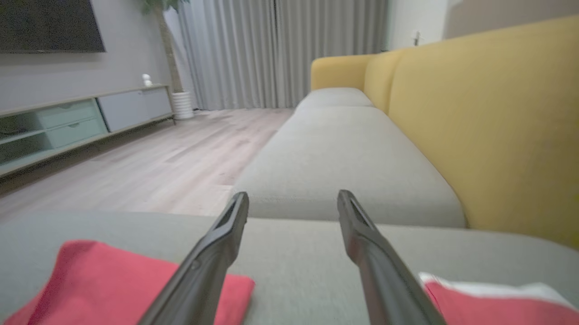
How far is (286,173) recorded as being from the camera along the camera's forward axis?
570mm

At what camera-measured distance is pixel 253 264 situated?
0.28 metres

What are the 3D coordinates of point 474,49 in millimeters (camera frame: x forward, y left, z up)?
(532, -459, 325)

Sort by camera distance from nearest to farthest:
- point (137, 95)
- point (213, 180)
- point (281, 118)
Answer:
point (213, 180), point (137, 95), point (281, 118)

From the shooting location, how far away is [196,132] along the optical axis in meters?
2.46

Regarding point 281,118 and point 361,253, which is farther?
point 281,118

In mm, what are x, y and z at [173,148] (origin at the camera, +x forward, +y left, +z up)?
(1962, 1036, 281)

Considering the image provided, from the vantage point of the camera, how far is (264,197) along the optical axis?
20.51 inches

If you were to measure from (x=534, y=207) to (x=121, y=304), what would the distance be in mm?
616

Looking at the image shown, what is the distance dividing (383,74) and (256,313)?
1.61 m

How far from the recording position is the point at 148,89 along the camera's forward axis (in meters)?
2.37

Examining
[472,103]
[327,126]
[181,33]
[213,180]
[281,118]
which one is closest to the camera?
[472,103]

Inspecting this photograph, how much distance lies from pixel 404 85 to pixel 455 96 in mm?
538

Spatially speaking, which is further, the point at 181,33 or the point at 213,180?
the point at 181,33

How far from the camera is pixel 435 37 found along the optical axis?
1402 mm

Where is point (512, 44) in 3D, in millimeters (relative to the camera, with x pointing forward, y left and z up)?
(410, -435, 266)

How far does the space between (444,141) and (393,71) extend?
882mm

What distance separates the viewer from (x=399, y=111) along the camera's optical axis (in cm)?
110.1

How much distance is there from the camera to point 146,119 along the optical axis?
2361mm

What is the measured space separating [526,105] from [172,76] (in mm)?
3504

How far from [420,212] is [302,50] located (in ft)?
10.85

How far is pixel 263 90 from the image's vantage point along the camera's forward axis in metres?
3.49

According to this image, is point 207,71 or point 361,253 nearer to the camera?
point 361,253
